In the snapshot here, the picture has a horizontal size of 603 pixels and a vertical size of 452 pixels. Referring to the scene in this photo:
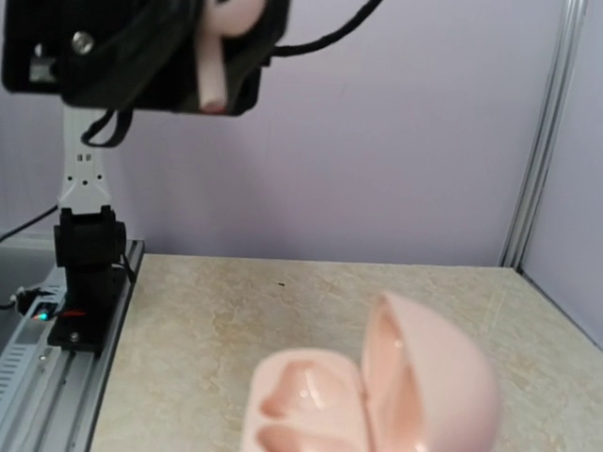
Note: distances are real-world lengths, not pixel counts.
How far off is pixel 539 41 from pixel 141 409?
879mm

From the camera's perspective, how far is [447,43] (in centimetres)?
78.0

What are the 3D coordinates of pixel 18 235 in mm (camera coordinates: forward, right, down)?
(771, -487, 17)

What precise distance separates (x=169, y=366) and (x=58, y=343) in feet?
0.45

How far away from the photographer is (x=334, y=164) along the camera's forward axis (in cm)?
83.2

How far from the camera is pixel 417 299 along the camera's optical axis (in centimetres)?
75.6

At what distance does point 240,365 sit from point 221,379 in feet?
0.11

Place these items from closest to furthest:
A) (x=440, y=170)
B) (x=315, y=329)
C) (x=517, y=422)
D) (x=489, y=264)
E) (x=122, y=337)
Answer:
(x=517, y=422), (x=122, y=337), (x=315, y=329), (x=440, y=170), (x=489, y=264)

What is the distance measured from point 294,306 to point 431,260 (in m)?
0.37

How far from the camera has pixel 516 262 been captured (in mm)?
958

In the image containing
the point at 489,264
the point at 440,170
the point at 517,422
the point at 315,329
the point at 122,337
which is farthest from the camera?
the point at 489,264

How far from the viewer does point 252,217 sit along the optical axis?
84.7 cm

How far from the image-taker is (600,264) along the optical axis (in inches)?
28.63

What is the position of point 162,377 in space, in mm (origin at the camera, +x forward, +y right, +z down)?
(520, -152, 171)

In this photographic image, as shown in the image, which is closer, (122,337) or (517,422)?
(517,422)

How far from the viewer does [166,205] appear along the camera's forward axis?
2.670ft

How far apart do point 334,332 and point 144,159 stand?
420mm

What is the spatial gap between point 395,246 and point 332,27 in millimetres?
421

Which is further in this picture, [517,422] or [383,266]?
[383,266]

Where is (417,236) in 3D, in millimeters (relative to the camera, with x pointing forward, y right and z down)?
(918, 235, 21)

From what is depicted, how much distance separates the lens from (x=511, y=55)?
806mm

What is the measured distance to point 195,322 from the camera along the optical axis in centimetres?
62.6

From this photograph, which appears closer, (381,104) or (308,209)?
(381,104)
